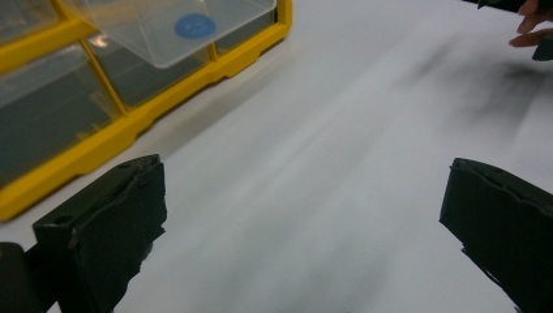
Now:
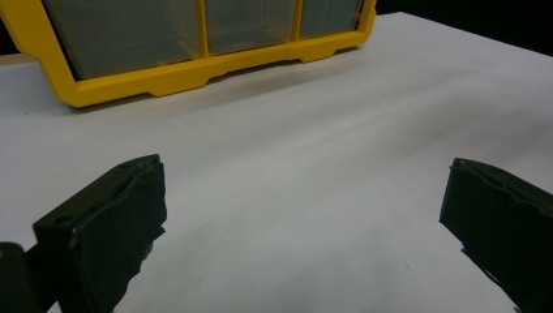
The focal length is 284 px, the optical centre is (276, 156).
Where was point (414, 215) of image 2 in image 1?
[351, 249]
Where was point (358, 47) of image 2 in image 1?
[283, 38]
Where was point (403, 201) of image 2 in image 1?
[342, 236]
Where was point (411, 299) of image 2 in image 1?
out of view
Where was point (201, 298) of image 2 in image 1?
out of view
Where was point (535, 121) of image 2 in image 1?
[452, 99]
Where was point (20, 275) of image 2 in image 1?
on the gripper
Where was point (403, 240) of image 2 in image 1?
[344, 280]
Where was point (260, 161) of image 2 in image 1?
[208, 228]
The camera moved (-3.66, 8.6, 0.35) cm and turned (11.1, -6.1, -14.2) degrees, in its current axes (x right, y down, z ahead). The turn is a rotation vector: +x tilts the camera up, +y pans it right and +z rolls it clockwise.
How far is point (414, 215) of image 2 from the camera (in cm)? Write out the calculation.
Same point in image 1: (351, 249)
Lens distortion: small
Corrected for the turn = (351, 249) rotated by (-11.1, 6.1, 14.2) degrees = (357, 341)
Shift in y = 341 − 215 = 126 px
Pixels from centre = 341 − 156 = 185 px
Depth = (focal length × move down − pixels from centre × move ahead) ÷ shift = (284 × 8.6 − 185 × 0.35) ÷ 126 = (2442.4 − 64.75) ÷ 126 = 2377.65 ÷ 126 = 18.9 cm
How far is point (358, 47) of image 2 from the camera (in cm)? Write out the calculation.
Same point in image 1: (283, 38)
Lens distortion: small
Corrected for the turn = (283, 38) rotated by (-11.1, 6.1, 14.2) degrees = (333, 105)
Shift in y = 105 − 47 = 58 px
Pixels from centre = 105 − 156 = -51 px
Depth = (focal length × move down − pixels from centre × move ahead) ÷ shift = (284 × 8.6 − (-51) × 0.35) ÷ 58 = (2442.4 − (-17.85)) ÷ 58 = 2460.25 ÷ 58 = 42.4 cm
